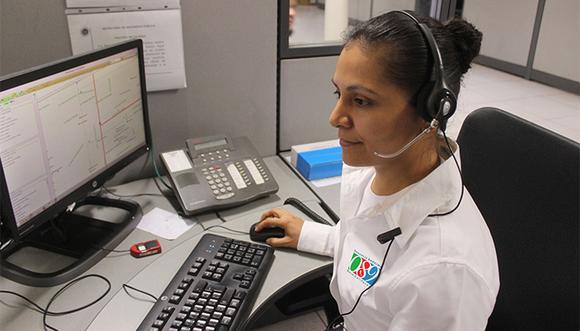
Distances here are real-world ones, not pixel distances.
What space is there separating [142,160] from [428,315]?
1043 millimetres

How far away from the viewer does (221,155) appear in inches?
51.8

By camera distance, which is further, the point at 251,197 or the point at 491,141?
the point at 251,197

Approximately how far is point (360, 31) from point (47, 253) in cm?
89

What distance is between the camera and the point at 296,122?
158cm

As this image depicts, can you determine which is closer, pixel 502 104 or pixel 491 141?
pixel 491 141

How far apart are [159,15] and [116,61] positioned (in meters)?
0.23

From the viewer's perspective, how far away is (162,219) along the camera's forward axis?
1159 millimetres

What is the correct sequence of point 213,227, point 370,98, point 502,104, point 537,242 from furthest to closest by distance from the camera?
point 502,104 > point 213,227 > point 537,242 > point 370,98

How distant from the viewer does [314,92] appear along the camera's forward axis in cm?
155

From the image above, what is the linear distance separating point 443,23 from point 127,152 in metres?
0.90

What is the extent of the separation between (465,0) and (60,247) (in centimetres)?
540

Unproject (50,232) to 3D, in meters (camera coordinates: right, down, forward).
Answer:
(-0.62, 0.17, 1.07)

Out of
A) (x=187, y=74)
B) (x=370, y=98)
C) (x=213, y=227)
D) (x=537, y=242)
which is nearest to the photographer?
(x=370, y=98)

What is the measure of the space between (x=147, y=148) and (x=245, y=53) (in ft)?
1.45

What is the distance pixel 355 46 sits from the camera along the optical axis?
732mm

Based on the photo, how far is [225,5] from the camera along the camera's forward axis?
51.1 inches

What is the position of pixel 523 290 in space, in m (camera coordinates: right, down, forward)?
(0.50, 0.27, 0.89)

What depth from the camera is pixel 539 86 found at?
4133mm

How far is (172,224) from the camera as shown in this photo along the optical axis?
44.8 inches

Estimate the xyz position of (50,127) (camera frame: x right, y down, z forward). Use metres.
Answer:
(-0.52, -0.08, 0.91)

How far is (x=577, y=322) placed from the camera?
78 centimetres
